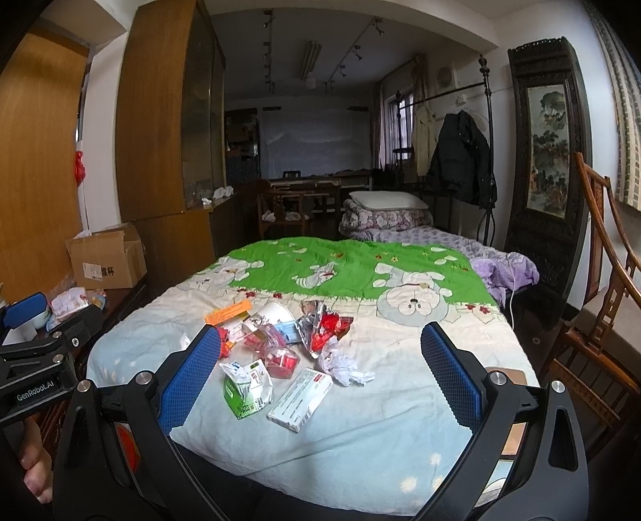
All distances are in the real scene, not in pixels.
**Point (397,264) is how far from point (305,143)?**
Estimated: 364.3 centimeters.

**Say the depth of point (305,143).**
The depth is 380.2 centimeters.

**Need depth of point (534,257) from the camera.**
Looks like 110.5 centimeters.

